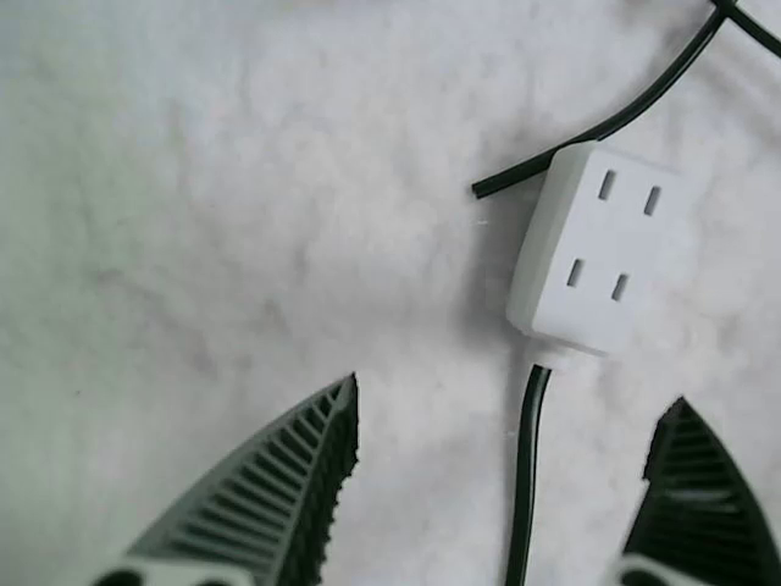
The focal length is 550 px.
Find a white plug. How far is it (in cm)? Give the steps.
Position in the image: (608, 206)
Opposite edges: (558, 342), (631, 156)
Apparent size = sqrt((631 - 558)^2 + (342 - 156)^2) = 200 px
True size ≈ 4.9 cm
Depth = focal length * true size / apparent size = 550 * 4.9 / 200 = 13.5 cm
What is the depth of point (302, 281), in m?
0.156
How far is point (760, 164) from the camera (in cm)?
15.1
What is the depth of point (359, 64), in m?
0.154
